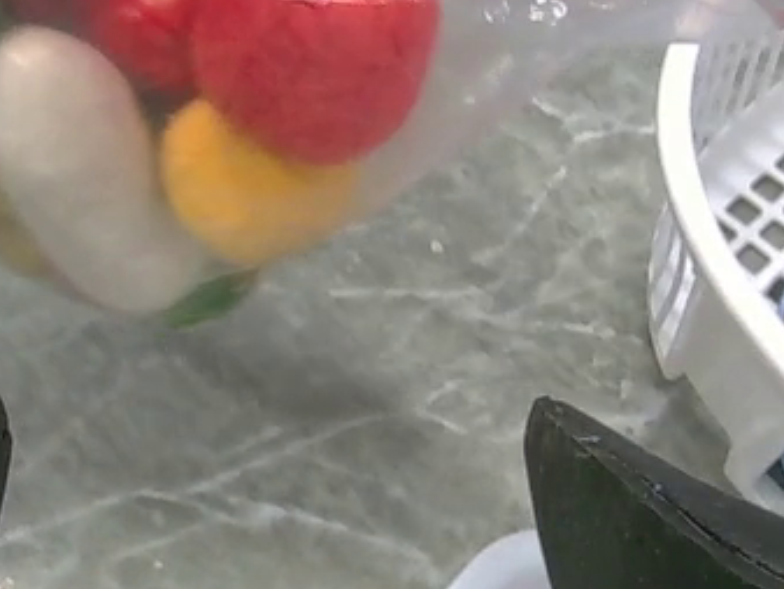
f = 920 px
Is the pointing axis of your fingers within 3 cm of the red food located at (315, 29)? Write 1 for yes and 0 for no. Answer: 1
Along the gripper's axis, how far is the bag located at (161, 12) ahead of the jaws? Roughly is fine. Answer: 15 cm
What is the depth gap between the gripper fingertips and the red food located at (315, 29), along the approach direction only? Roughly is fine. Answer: 12 cm
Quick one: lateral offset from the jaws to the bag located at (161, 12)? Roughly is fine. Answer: left: 3 cm
